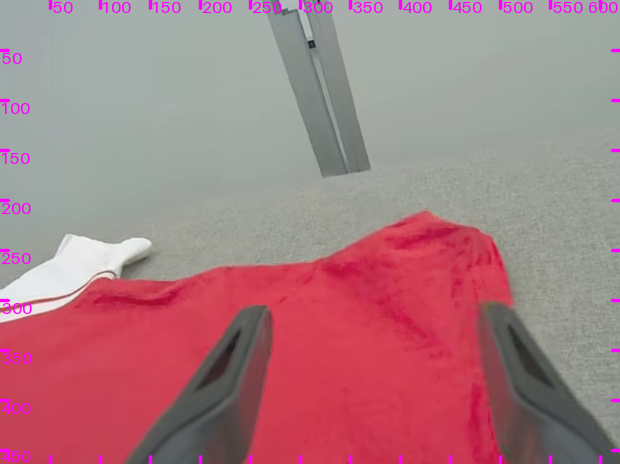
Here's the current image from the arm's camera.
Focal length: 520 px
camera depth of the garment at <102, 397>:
11.1 inches
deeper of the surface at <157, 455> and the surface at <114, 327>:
the surface at <114, 327>
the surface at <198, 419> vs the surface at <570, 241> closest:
the surface at <198, 419>
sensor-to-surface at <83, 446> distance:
10.1 inches
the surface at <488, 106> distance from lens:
27.1 inches
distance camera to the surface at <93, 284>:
14.1 inches
